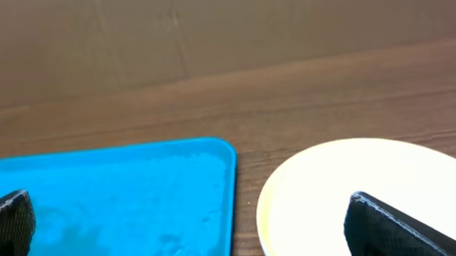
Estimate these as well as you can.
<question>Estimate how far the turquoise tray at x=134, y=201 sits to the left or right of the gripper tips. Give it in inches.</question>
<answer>Something like 2.5in to the left.</answer>
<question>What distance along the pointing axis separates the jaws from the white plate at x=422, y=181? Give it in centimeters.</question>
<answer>15.6cm from the fingertips.</answer>
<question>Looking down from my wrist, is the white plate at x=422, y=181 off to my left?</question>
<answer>no</answer>
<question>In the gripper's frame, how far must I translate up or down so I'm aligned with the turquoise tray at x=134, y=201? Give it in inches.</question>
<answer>It's 7.9in down.</answer>
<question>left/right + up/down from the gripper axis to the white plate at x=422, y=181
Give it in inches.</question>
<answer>Move 8.1in to the right and 4.8in down.</answer>
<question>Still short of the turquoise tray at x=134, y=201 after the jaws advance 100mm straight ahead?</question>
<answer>yes</answer>
